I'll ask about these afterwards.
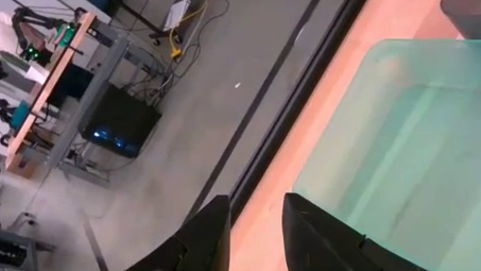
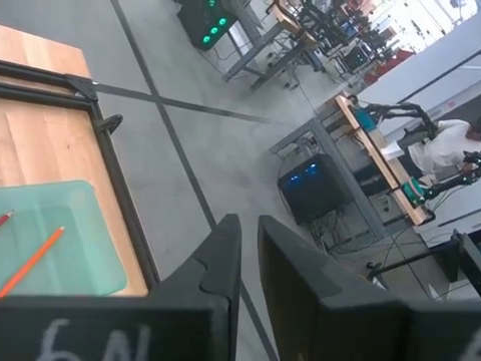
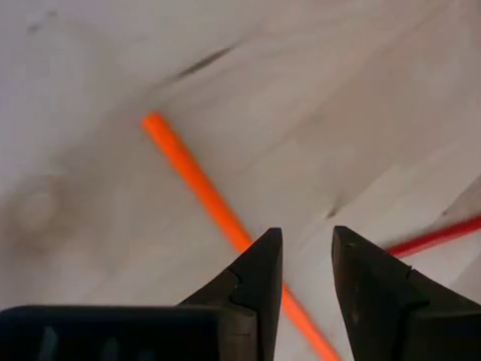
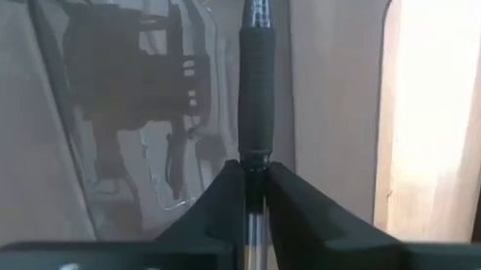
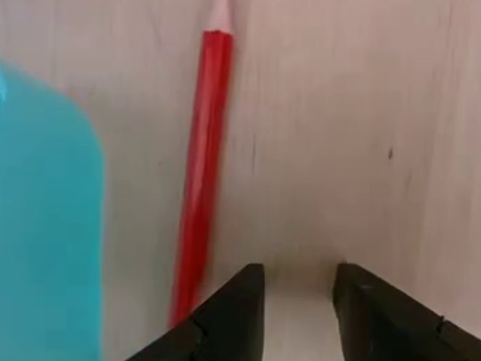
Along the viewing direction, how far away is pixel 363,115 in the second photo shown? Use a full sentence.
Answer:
From where the picture was taken, pixel 363,115 in the second photo shown is about 317cm away.
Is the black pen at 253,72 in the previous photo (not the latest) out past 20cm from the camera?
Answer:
no
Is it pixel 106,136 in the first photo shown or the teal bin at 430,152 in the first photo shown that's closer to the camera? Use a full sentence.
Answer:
Of pixel 106,136 in the first photo shown and the teal bin at 430,152 in the first photo shown, the one in front from the camera's view is the teal bin at 430,152 in the first photo shown.
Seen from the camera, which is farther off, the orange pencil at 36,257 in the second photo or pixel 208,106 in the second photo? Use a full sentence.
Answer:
Between the orange pencil at 36,257 in the second photo and pixel 208,106 in the second photo, the one lying at greater depth is pixel 208,106 in the second photo.
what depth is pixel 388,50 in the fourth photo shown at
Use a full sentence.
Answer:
Pixel 388,50 in the fourth photo shown is at a depth of 20cm.
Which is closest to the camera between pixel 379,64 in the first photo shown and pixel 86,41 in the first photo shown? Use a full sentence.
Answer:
In the comparison between pixel 379,64 in the first photo shown and pixel 86,41 in the first photo shown, the closer to the camera is pixel 379,64 in the first photo shown.
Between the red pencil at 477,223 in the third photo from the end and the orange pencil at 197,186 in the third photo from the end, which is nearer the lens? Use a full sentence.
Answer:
The orange pencil at 197,186 in the third photo from the end and the red pencil at 477,223 in the third photo from the end differ in depth, and the closer of them is the orange pencil.
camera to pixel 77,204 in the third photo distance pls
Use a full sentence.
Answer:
The estimated depth of pixel 77,204 in the third photo from the camera is 12cm.
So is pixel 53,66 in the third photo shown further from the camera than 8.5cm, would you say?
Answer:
yes
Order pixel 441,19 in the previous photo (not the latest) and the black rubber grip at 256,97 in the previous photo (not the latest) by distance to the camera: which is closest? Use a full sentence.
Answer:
Of pixel 441,19 in the previous photo (not the latest) and the black rubber grip at 256,97 in the previous photo (not the latest), the shallower in depth is the black rubber grip at 256,97 in the previous photo (not the latest).
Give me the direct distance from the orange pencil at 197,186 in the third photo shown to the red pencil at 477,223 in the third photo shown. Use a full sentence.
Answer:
Taking depth into account, the orange pencil at 197,186 in the third photo shown and the red pencil at 477,223 in the third photo shown are 17cm apart.
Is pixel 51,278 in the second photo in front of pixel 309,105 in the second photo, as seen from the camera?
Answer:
yes
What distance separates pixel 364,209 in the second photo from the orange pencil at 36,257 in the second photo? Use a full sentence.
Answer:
The real-world distance between pixel 364,209 in the second photo and the orange pencil at 36,257 in the second photo is approximately 295cm.
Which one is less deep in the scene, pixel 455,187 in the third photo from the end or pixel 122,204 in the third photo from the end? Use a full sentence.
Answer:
Looking at pixel 455,187 in the third photo from the end and pixel 122,204 in the third photo from the end, what sits nearer the lens is pixel 122,204 in the third photo from the end.
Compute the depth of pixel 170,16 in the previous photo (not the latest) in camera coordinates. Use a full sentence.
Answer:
Measured from the camera, pixel 170,16 in the previous photo (not the latest) is 14cm away.
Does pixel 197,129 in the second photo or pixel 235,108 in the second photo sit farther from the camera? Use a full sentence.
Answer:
Of pixel 197,129 in the second photo and pixel 235,108 in the second photo, the more distant from the viewpoint is pixel 235,108 in the second photo.
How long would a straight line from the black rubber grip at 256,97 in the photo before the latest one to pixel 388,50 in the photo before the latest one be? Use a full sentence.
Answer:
The estimated distance from pixel 388,50 in the photo before the latest one to the black rubber grip at 256,97 in the photo before the latest one is 14cm.
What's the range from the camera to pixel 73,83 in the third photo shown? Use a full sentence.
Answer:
Along the camera's viewing axis, pixel 73,83 in the third photo shown is 11cm out.
